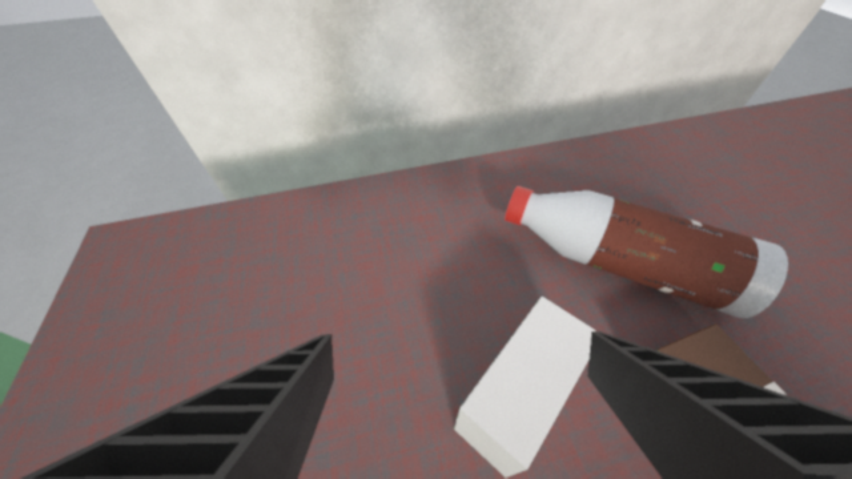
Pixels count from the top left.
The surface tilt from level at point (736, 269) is 39 deg.
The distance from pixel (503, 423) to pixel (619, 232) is 15.1 centimetres.
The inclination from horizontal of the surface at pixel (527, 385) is 0 deg.
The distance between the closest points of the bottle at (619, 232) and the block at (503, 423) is 6.6 centimetres.
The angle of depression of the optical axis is 51 deg.
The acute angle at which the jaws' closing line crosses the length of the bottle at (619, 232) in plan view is 27 deg.
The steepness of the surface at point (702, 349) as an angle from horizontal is 0 deg.
